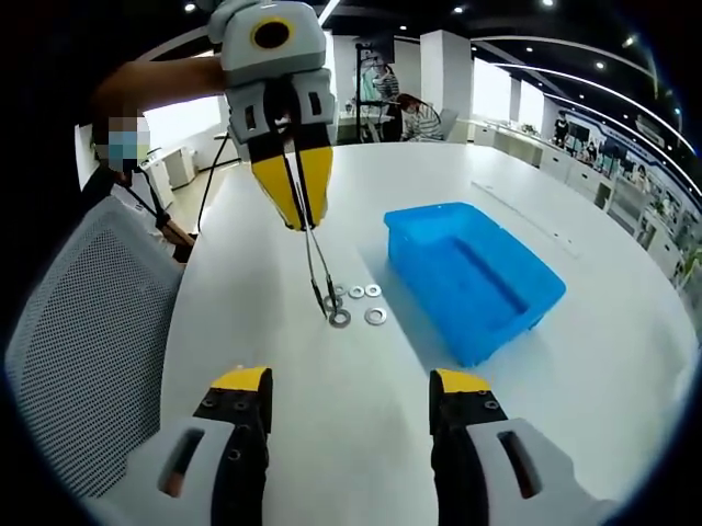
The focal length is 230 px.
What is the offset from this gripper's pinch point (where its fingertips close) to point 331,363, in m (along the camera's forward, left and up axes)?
(0.043, 0.020, -0.012)

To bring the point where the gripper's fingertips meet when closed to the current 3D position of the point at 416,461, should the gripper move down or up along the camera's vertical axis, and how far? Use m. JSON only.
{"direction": "down", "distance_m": 0.063}

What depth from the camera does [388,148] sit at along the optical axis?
70.0 centimetres

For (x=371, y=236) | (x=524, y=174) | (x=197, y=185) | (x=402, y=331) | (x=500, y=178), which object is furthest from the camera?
(x=197, y=185)

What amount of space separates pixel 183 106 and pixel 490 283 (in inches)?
193.30

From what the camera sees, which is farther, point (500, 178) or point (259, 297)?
point (500, 178)

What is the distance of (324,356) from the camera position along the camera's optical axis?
17.3 centimetres

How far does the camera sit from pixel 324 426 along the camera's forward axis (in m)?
0.129

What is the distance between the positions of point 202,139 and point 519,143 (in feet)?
16.885

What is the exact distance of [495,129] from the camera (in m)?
2.184

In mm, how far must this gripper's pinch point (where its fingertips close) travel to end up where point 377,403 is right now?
40

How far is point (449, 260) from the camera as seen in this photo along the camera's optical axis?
253 millimetres

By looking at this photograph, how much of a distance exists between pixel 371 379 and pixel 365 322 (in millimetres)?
53

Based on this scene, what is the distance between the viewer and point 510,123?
141.64 inches

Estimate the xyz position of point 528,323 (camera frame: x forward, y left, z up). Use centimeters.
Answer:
(12.4, -12.3, -3.9)

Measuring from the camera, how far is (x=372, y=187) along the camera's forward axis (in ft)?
1.390

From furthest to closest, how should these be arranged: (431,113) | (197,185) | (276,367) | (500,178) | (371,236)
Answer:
(197,185), (431,113), (500,178), (371,236), (276,367)

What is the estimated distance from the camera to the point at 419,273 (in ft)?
0.646

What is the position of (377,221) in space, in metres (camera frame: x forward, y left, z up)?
(0.325, -0.036, 0.066)

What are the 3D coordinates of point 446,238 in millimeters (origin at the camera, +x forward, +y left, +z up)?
(275, -119, 37)

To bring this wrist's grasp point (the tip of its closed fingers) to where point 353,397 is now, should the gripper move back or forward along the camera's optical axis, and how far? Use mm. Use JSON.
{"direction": "forward", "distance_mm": 21}

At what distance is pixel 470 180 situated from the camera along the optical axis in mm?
475

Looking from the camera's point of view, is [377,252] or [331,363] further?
[377,252]

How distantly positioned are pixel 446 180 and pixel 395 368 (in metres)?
0.446

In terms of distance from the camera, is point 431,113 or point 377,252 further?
point 431,113

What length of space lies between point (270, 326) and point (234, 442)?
0.150m

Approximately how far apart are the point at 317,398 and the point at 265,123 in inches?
7.55
